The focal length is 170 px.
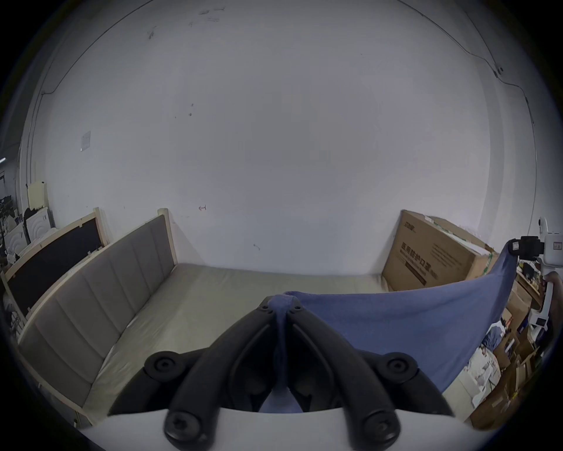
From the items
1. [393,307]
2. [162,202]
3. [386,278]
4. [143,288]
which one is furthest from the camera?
[386,278]

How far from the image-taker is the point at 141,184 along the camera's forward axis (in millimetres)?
824

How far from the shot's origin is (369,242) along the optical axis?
1001mm

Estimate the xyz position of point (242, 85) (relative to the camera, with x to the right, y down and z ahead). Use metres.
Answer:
(-0.208, -0.745, 0.659)

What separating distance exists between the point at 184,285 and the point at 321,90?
1326 millimetres

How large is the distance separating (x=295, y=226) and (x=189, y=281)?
71.4cm

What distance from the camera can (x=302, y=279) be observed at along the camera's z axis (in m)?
1.002

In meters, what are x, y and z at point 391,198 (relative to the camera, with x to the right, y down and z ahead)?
(0.691, -0.172, 0.897)

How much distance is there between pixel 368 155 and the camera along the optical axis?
0.807 meters

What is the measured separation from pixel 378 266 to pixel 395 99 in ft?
3.777

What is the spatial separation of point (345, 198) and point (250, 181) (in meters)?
0.540

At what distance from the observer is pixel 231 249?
3.284ft

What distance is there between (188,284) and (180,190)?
1.820ft

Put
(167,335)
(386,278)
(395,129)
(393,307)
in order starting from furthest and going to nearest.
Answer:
(386,278)
(395,129)
(167,335)
(393,307)

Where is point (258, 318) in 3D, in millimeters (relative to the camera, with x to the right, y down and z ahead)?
(-13, 51, 82)

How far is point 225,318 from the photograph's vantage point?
26.28 inches

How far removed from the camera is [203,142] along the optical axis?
2.523 feet

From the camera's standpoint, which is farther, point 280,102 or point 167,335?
point 280,102

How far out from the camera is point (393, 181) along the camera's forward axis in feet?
2.807

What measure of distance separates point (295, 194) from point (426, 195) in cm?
95.3

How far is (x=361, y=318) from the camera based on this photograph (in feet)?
0.487

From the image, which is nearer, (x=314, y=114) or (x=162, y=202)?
(x=314, y=114)

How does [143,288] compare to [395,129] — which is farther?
[395,129]
